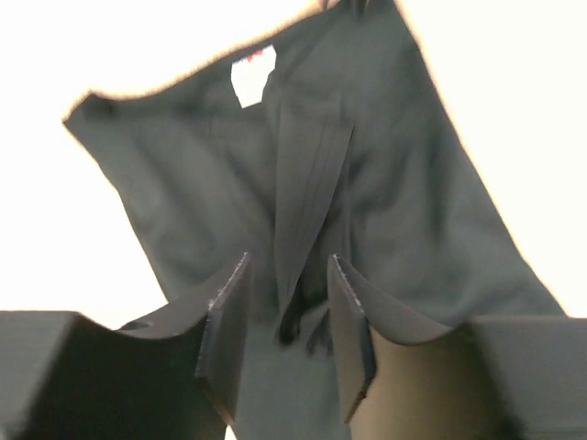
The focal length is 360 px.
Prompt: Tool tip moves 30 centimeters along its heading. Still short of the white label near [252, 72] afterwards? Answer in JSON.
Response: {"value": false}

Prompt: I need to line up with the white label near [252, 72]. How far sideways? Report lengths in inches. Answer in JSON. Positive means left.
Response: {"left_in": 1.0}

